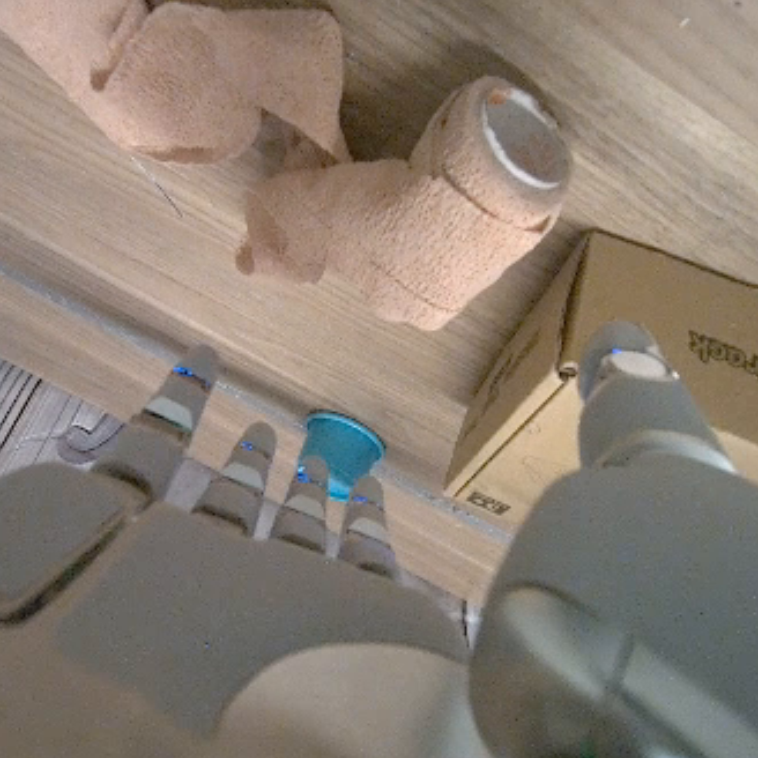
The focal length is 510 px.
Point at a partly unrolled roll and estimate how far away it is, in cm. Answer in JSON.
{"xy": [421, 223], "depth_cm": 17.0}
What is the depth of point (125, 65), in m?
0.186
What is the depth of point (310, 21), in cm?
17.2
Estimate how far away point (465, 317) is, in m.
0.272
